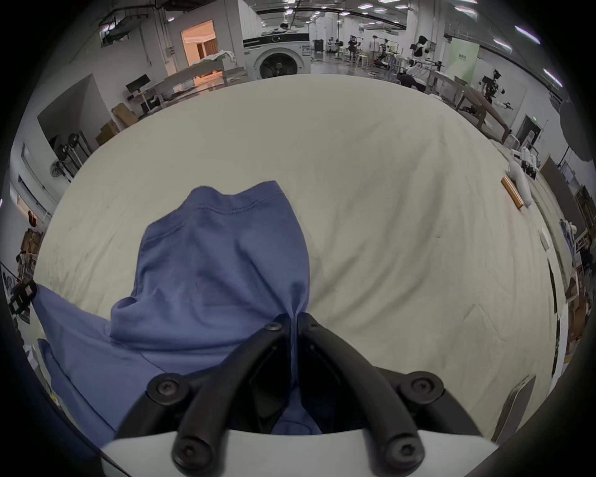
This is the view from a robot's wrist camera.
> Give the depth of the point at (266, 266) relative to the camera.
about 172 mm
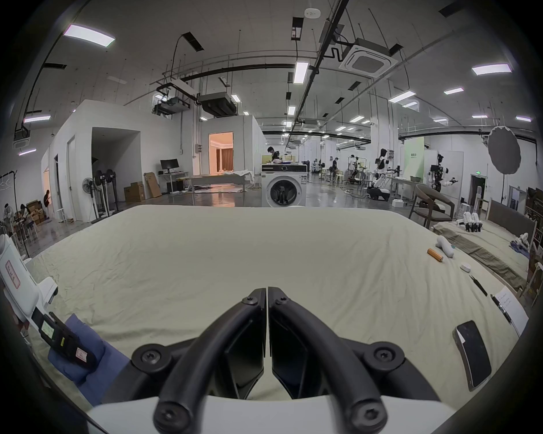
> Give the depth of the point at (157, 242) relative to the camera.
about 515 mm
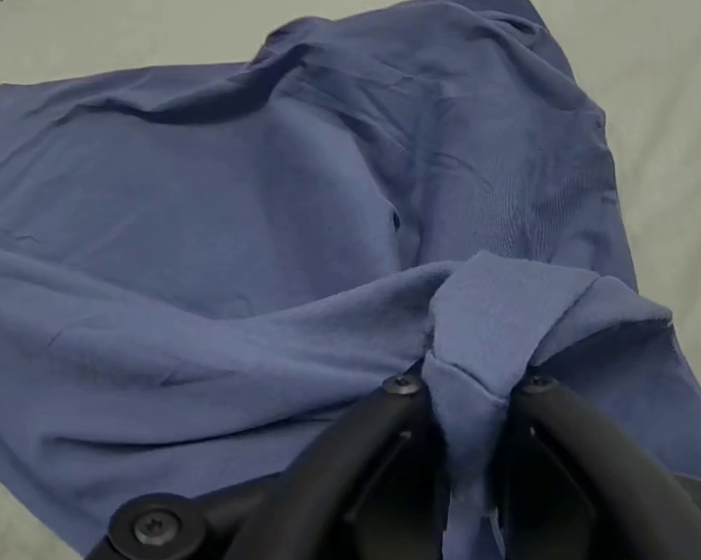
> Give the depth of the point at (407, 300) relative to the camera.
about 117 mm
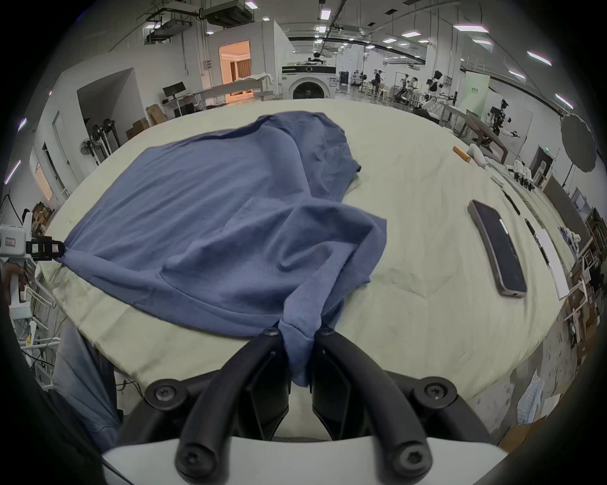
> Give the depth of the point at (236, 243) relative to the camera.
about 131 mm
